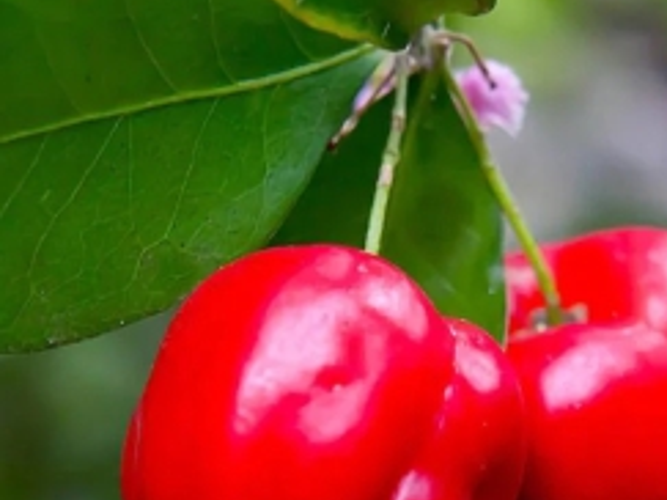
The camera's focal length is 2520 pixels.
hey which is further back, the green stem near x=509, y=204 or the red cherry near x=322, y=446 green stem
Camera distance of the pair of red fruit near x=448, y=432 in centimeters? 14.6
Estimate the camera's range to the spot at x=333, y=276. Answer in centimeters. 14.3
So how far away from us is the spot at x=314, y=138 in this picture in centimeters? 15.7
